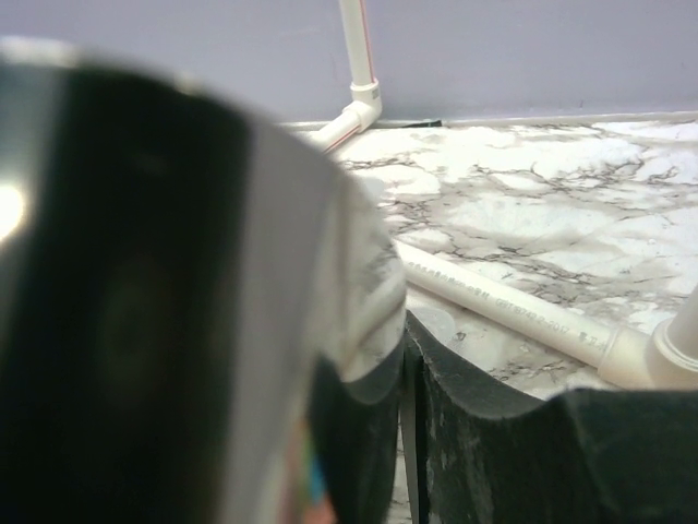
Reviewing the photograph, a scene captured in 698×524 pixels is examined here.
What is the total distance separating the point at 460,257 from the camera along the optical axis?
344 mm

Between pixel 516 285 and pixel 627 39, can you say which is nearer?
pixel 516 285

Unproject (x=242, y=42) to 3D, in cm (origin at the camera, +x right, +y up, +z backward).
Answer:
(-13.3, 27.0, -51.3)

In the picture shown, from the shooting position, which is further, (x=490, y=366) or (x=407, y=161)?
(x=407, y=161)

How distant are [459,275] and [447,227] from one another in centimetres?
8.9

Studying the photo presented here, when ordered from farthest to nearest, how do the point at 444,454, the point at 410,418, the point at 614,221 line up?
the point at 614,221 > the point at 410,418 > the point at 444,454

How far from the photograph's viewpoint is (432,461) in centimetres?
8.0

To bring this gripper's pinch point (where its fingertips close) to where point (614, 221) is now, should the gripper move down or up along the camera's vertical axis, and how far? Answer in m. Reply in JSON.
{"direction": "up", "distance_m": 0.055}

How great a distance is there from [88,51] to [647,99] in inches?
27.33

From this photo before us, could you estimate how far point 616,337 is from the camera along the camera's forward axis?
9.32 inches

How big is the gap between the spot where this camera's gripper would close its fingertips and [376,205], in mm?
270

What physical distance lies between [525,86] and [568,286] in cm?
26.6

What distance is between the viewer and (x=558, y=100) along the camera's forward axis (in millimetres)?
466

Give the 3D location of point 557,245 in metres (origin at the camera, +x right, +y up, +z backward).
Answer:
(0.161, 0.016, -0.334)

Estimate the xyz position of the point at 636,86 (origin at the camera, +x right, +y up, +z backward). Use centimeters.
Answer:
(29.3, 18.4, -43.6)

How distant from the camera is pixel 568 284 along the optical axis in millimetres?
306

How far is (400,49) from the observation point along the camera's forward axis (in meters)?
0.471

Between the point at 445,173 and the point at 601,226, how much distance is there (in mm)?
151

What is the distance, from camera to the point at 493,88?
474 millimetres

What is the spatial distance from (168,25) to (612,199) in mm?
535

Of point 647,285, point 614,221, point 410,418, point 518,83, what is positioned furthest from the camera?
point 518,83

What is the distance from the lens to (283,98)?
1.822ft

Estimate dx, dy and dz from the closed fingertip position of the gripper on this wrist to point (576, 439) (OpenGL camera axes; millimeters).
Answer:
(25, 5, 114)

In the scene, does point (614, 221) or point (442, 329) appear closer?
point (442, 329)

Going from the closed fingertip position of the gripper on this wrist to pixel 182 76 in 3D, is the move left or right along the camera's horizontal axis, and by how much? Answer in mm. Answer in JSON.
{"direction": "left", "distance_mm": 223}

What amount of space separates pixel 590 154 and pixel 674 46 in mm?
127

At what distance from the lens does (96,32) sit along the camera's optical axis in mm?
555
